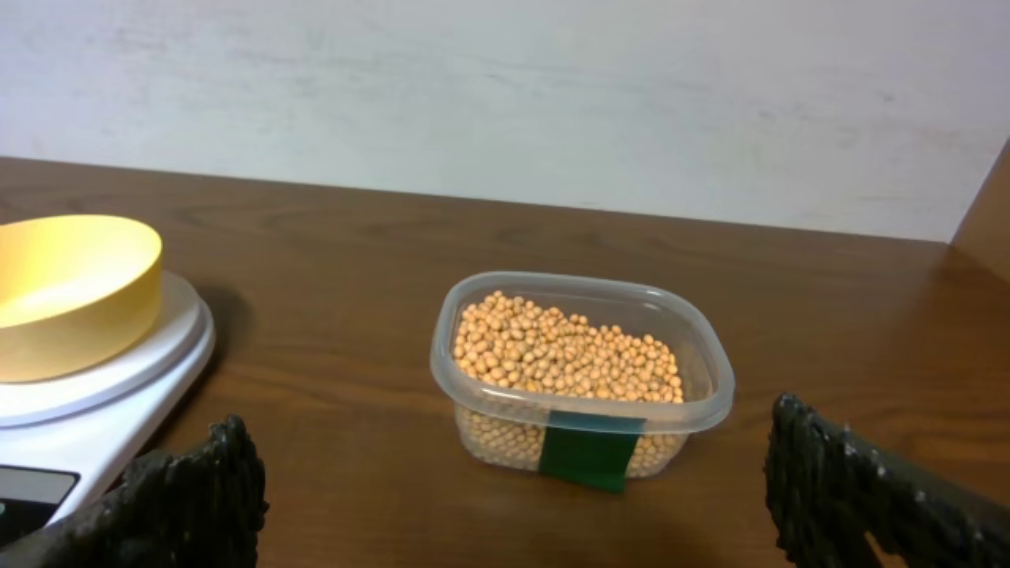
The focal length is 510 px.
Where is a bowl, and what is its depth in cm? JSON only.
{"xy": [507, 415], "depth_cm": 24.1}
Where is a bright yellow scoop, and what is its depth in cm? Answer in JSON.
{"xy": [79, 259], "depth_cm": 32.7}
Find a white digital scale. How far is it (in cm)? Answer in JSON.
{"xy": [82, 418], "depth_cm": 26.8}
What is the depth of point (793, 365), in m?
0.400
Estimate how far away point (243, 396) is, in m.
0.323
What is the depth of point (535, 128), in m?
0.578
